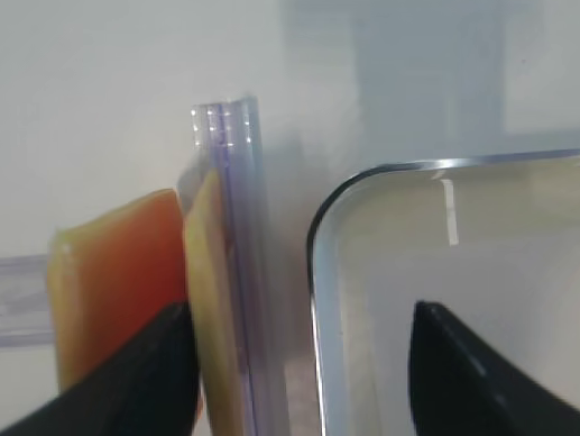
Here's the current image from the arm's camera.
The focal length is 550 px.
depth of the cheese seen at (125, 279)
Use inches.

5.0 in.

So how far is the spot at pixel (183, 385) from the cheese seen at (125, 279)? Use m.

0.031 m.

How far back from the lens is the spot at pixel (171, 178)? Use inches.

7.7 in.

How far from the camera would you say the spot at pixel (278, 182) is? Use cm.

19.7 cm.

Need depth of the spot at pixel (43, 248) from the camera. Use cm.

20.5 cm.

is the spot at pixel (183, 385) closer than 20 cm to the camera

Yes.

